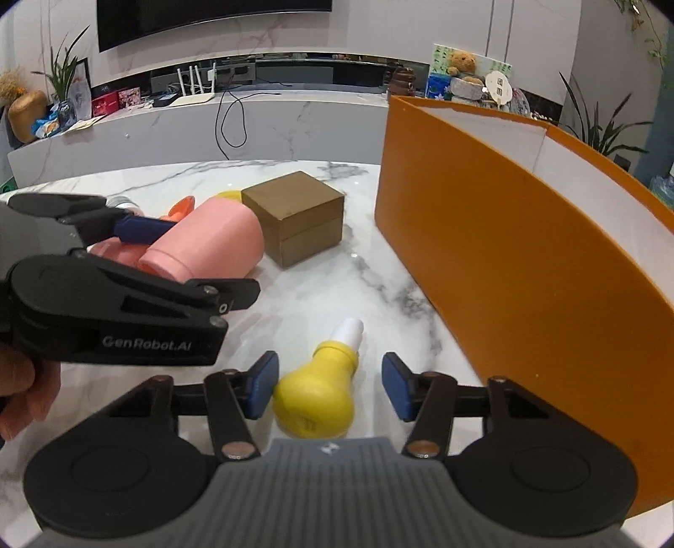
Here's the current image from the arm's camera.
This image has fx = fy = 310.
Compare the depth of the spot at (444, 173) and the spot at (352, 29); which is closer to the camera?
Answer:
The spot at (444, 173)
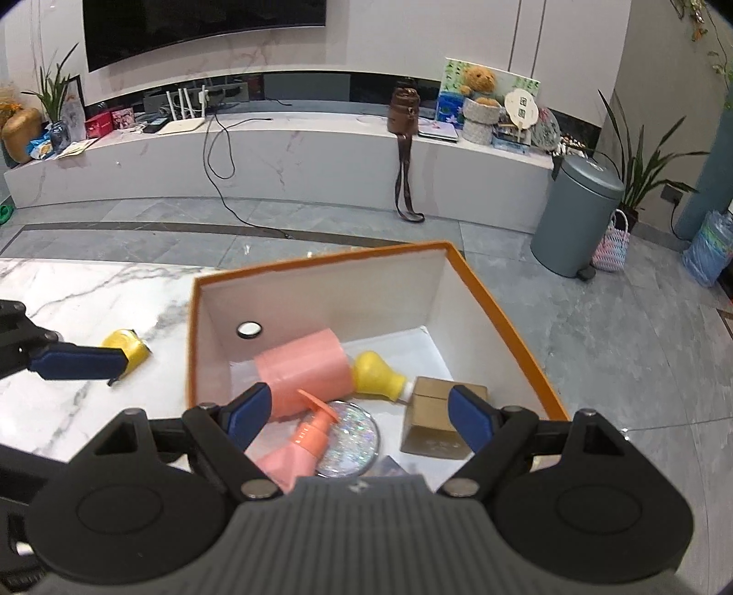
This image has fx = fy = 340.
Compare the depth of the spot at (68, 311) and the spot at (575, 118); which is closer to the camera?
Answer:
The spot at (68, 311)
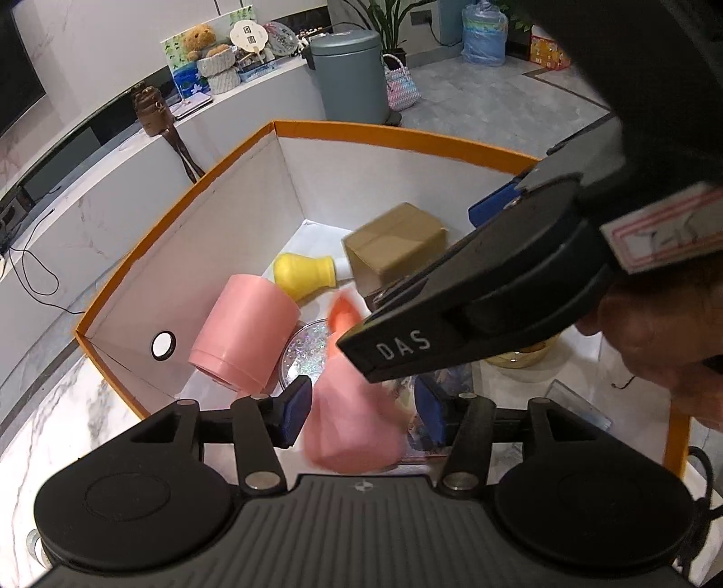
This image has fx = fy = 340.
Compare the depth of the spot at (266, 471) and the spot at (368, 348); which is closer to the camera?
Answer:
The spot at (266, 471)
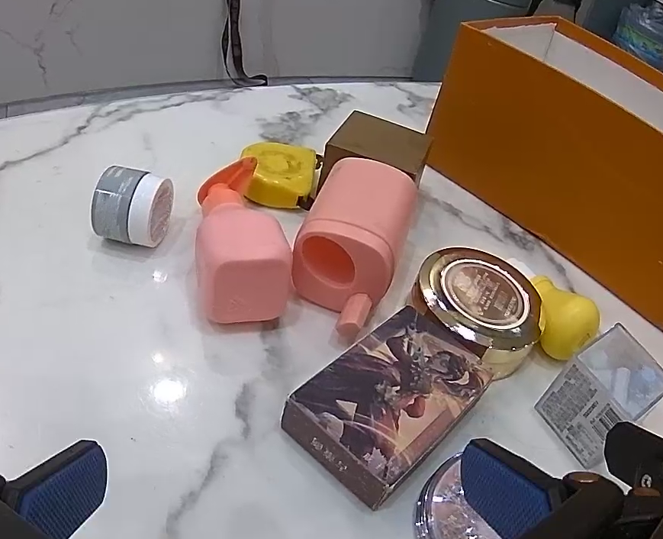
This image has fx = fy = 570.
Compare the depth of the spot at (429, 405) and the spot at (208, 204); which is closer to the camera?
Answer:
The spot at (429, 405)
